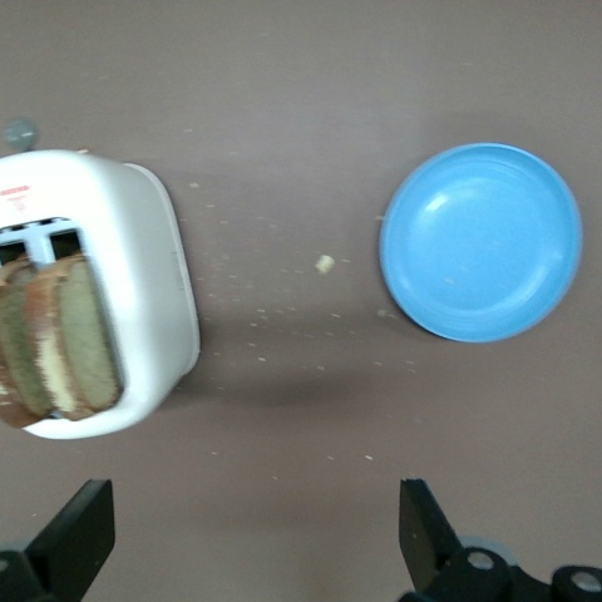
Operator: I need to point straight at the blue plate at 480,243. How much left/right, how much up/down (millimetres)? Roughly is fine. Use a full sentence.
Robot: The alignment correction needed for the blue plate at 480,243 in the tool frame is 208mm right and 97mm up.
Operator: How far is the blue plate at 480,243 from me, looking through this camera (millimetres)? Roughly is fine. Use a full sentence.
Robot: The z-distance from the camera to the blue plate at 480,243 is 499mm.
